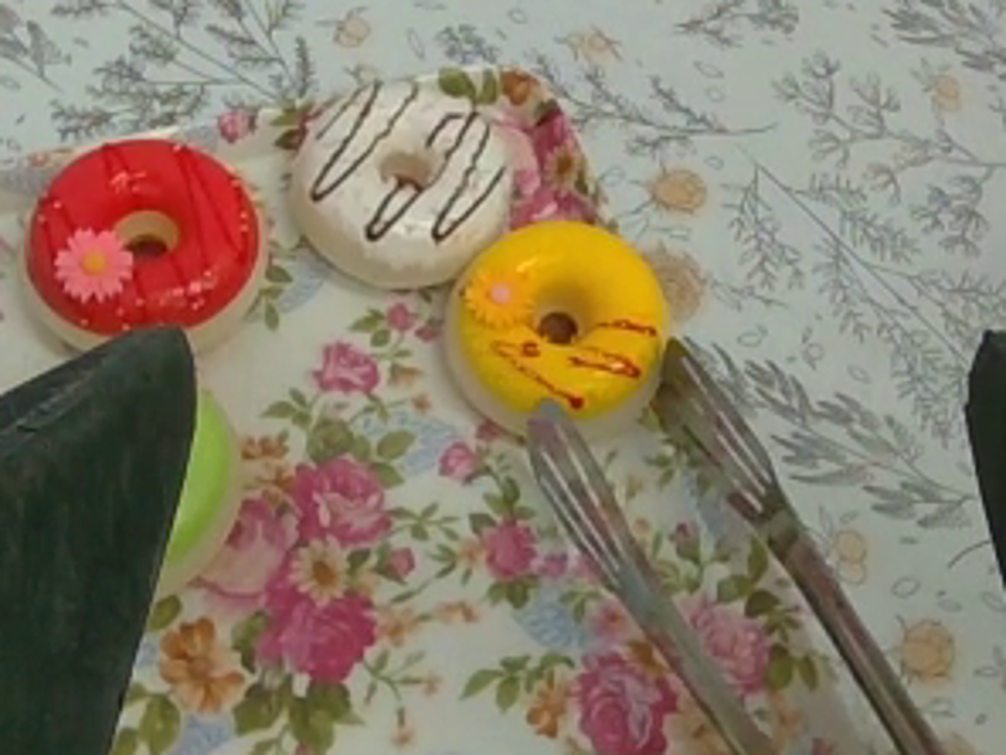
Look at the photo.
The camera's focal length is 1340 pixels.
If the arm adds an item to the right end of the row formed by the white donut at column 399, row 175 and the yellow donut at column 559, row 314, which one does it go next to, the white donut at column 399, row 175 or the yellow donut at column 559, row 314?
The yellow donut
The gripper is over the yellow donut at column 559, row 314 and must go to the white donut at column 399, row 175. Which way across the image should it move, right or left?
Left
In a coordinate system for this image where y increases upward, would the yellow donut at column 559, row 314 get a higher y value than the white donut at column 399, row 175?
No
